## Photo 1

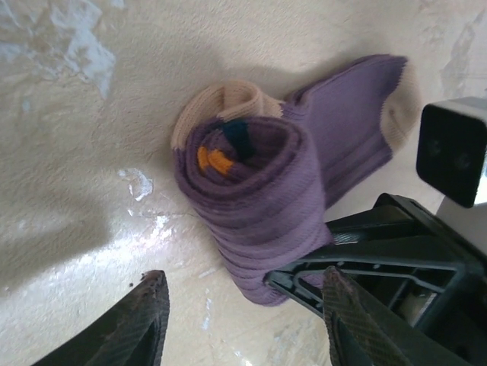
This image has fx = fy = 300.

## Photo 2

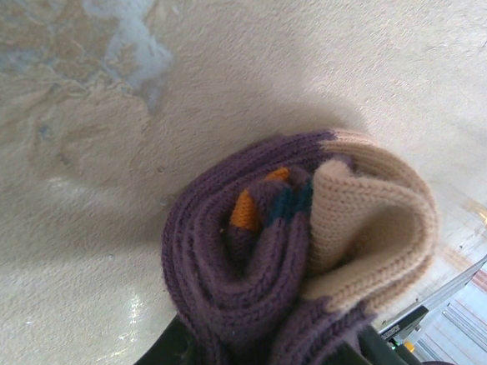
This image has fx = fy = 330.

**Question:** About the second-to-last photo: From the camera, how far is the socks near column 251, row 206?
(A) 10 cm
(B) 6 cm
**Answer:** A

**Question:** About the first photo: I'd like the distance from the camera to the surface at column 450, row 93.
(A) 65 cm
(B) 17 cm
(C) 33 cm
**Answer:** C

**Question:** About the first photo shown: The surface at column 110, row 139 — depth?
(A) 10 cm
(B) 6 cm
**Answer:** A

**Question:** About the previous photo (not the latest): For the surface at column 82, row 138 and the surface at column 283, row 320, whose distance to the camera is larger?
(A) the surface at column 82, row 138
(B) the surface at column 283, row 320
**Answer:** B

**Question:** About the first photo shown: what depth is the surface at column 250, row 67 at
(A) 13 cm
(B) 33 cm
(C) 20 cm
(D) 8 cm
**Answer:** A

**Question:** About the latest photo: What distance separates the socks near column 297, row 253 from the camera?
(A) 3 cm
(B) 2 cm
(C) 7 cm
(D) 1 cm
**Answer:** C

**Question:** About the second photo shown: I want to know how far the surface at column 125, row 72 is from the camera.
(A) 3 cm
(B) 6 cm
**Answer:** B

